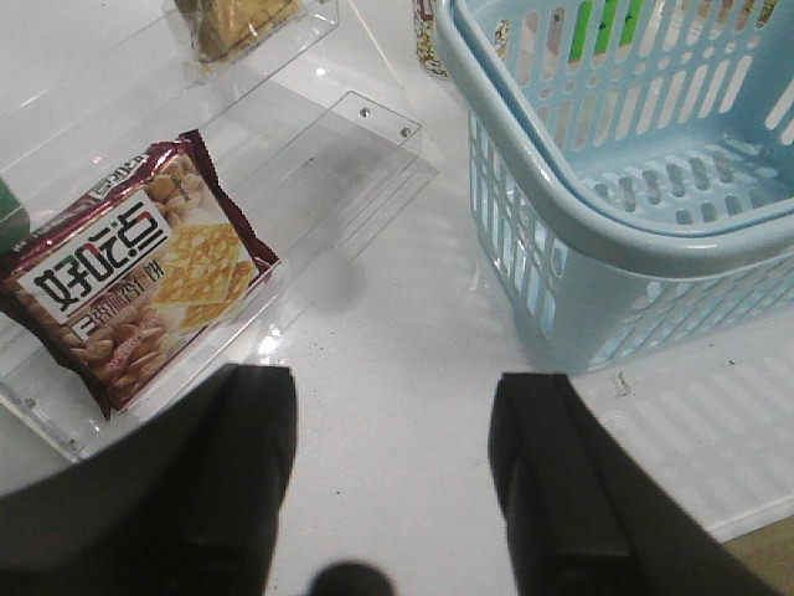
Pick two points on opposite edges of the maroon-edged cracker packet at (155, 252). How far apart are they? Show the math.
Physical size ≈ 13.3 cm
Edge pixels: (46, 345), (225, 195)
Size in the image = √((225 − 46)² + (345 − 195)²) = 234 px
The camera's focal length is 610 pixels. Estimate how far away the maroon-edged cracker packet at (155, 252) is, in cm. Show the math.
Depth = focal length × physical size ÷ size in the image = 610 × 13.3 ÷ 234 = 34.7 cm
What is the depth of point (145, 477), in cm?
7.6
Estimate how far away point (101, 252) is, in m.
0.339
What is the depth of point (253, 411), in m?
0.100
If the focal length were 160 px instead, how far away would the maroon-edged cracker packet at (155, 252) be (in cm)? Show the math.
Depth = focal length × physical size ÷ size in the image = 160 × 13.3 ÷ 234 = 9.1 cm
